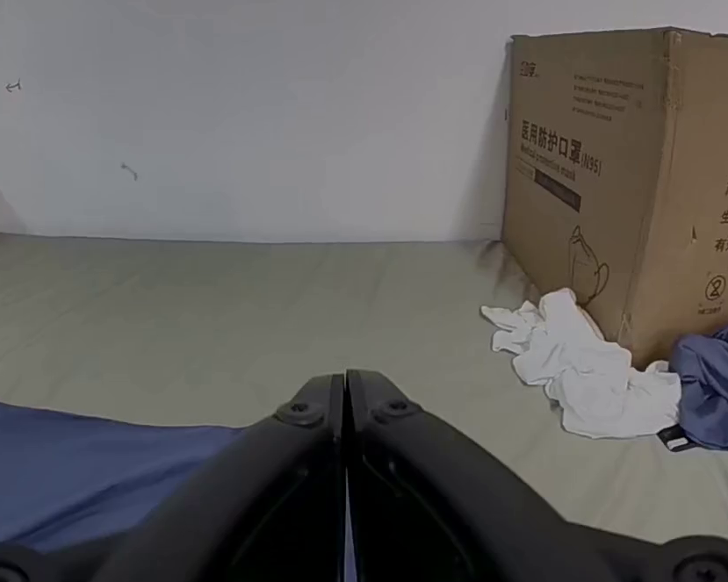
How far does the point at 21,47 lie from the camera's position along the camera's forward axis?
957 millimetres

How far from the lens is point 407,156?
1134 mm

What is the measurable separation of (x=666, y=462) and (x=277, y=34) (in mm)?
1071

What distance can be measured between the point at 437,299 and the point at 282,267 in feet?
1.11

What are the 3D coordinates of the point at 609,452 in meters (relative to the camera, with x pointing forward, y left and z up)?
(0.555, -0.293, -0.211)

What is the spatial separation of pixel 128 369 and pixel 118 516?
281 millimetres

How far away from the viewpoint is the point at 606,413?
0.58m

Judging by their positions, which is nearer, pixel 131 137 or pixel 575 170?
pixel 575 170

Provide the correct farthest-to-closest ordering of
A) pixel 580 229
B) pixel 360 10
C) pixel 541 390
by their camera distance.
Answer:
pixel 360 10 > pixel 580 229 > pixel 541 390

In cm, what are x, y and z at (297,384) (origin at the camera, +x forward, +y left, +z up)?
(69.4, 9.1, -13.3)

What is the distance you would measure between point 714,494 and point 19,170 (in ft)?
5.08

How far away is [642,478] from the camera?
0.51 metres

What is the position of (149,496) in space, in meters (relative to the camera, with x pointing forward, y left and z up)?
(0.489, 0.222, -0.232)

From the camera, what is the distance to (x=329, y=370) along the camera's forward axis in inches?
28.62

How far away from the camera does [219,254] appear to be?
109.4 centimetres

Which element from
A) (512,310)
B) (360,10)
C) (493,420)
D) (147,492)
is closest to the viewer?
(147,492)

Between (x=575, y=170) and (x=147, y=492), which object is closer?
(x=147, y=492)

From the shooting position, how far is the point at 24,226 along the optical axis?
1169 millimetres

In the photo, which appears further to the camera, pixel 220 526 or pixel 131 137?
pixel 131 137

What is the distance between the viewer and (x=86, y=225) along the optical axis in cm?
117.3

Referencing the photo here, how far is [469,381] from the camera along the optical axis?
703mm

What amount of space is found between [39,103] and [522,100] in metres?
1.18

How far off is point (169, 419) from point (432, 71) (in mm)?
894
